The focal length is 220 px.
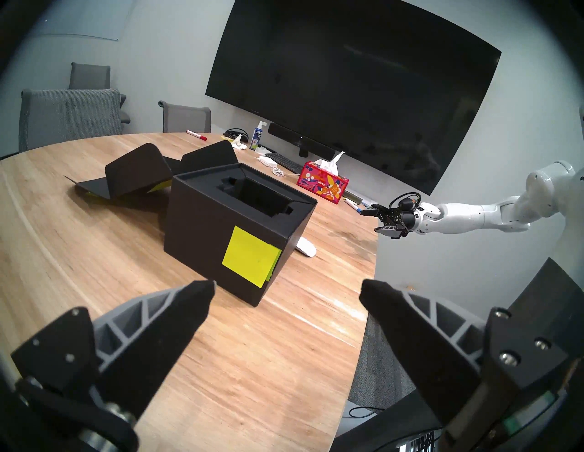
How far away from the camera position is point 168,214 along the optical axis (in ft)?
1.19

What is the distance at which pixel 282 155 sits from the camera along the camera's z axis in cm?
157.8

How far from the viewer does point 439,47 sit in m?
0.97

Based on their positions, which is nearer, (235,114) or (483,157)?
(483,157)

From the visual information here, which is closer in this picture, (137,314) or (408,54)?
(137,314)

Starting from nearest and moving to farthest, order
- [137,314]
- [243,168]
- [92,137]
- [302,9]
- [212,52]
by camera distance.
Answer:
[137,314] → [243,168] → [92,137] → [302,9] → [212,52]

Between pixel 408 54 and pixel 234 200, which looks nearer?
pixel 234 200

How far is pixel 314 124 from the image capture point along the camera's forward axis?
1351 millimetres

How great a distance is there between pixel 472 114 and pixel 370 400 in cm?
166.0

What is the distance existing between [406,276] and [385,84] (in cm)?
130.6

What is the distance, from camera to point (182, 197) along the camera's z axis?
34.1cm

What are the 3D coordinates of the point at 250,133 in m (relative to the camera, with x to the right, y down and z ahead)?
(-0.294, -0.677, 1.614)

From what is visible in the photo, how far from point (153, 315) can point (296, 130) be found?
4.861 ft

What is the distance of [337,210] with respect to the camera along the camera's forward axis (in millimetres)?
1019

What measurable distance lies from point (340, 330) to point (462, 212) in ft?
1.94

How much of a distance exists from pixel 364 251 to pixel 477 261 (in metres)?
1.25

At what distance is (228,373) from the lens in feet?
0.89

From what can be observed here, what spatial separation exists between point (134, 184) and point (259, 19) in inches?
59.41

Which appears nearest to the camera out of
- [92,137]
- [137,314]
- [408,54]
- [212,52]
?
[137,314]

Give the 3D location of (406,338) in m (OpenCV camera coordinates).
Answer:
(0.043, 0.042, 0.075)

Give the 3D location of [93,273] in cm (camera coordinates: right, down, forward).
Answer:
(-30.7, 7.7, 30.0)

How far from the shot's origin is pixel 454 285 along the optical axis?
150.0 cm

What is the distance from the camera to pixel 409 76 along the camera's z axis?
1.09m
